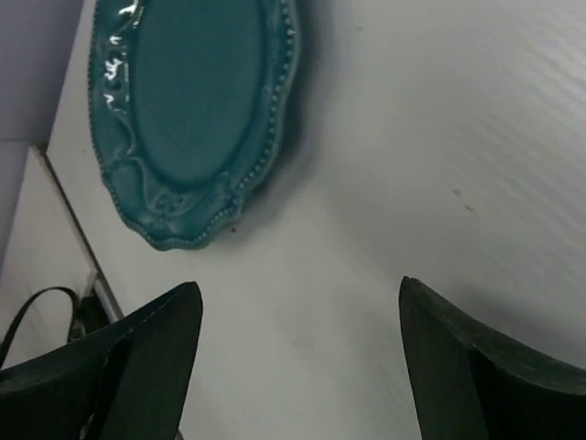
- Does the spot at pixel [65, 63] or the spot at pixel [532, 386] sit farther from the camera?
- the spot at pixel [65, 63]
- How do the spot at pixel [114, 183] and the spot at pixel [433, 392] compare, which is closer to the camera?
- the spot at pixel [433, 392]
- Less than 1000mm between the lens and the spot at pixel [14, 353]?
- yes
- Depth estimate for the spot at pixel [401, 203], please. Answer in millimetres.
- approximately 181mm
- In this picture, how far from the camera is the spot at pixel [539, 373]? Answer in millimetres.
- approximately 72mm
